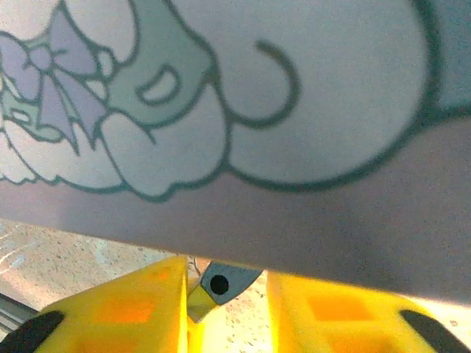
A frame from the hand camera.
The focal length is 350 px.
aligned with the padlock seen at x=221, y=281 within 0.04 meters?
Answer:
Yes
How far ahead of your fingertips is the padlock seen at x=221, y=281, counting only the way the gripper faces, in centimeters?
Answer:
Roughly 1.2 centimeters
